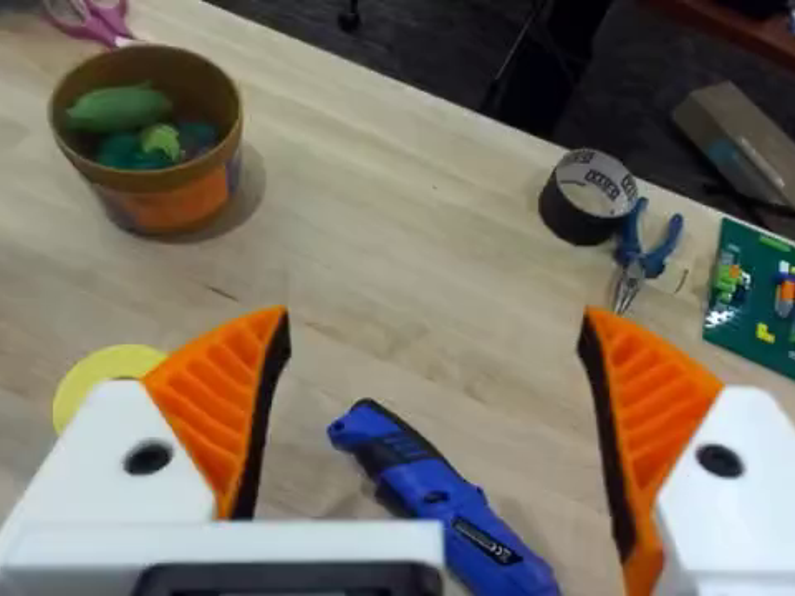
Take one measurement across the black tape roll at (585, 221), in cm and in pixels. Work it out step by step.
Physical size ≈ 9.4 cm
Opposite edges: (562, 237), (611, 158)
Size in pixels = √((611 - 562)² + (237 - 158)²) = 93 px
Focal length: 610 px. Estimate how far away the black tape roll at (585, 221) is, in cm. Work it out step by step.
Distance = focal length · physical size / size in pixels = 610 · 9.4 / 93 = 61.7 cm
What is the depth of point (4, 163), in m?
0.527
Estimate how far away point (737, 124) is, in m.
1.707
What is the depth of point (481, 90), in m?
1.879
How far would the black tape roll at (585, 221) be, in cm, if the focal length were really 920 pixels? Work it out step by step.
Distance = focal length · physical size / size in pixels = 920 · 9.4 / 93 = 93.0 cm
